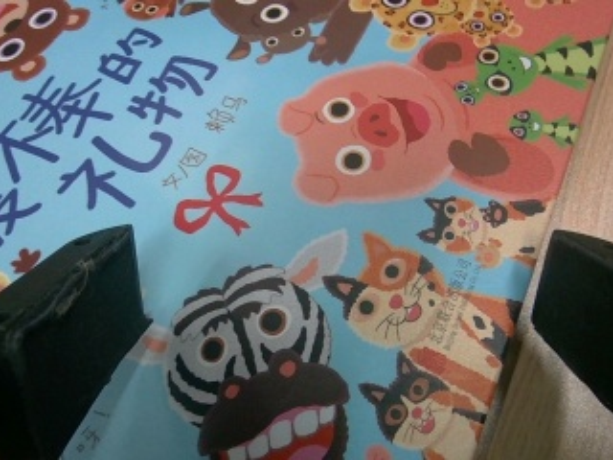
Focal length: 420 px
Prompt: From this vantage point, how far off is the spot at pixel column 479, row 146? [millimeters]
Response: 119 mm

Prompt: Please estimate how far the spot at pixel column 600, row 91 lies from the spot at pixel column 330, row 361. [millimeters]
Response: 116 mm

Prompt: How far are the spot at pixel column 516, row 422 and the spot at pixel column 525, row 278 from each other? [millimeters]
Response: 33 mm

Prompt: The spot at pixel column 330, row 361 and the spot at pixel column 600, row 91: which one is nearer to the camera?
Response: the spot at pixel column 330, row 361

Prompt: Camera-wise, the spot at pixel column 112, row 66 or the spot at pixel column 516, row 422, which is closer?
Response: the spot at pixel column 516, row 422

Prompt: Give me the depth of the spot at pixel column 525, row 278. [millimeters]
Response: 103 mm

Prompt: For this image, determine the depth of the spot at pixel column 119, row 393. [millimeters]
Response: 100 mm

